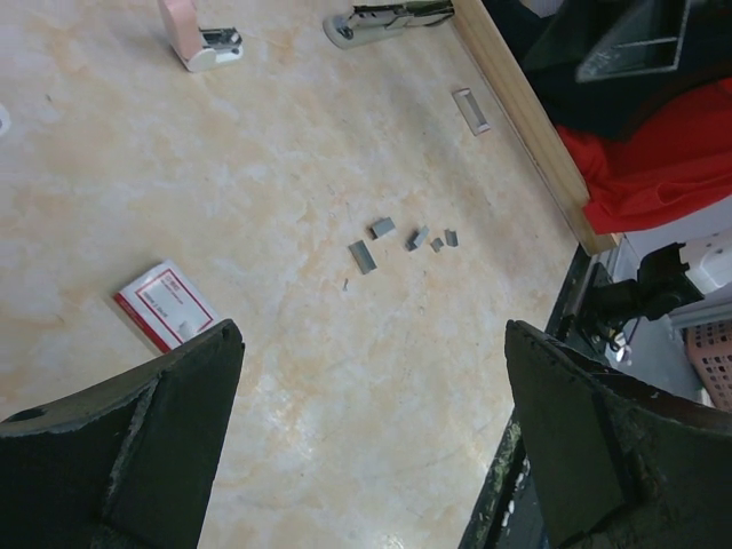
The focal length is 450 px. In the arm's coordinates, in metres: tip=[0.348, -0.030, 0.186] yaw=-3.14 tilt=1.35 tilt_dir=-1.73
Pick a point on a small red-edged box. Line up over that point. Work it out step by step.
Small red-edged box: pixel (161, 302)
Where the gripper would land: (206, 400)
Gap right in the picture ≈ -0.041 m
Gap up in the picture ≈ 0.052 m
Picture right, in the arm's axes = (cos(yaw), sin(yaw)) = (cos(-3.14), sin(-3.14)) = (-1.000, -0.002)
Picture up, in the arm's axes = (-sin(yaw), cos(yaw)) = (0.002, -1.000)
Move = gap right × picture right + gap up × picture up = -0.041 × (-1.000, -0.002) + 0.052 × (0.002, -1.000) = (0.041, -0.052) m
Goal = tip + move = (0.348, -0.030) + (0.041, -0.052) = (0.389, -0.082) m
Length of the move = √(0.041² + (-0.052)²) = 0.066 m
Lined up to begin with (within 0.02 m)? 0.066 ≥ 0.02, so no
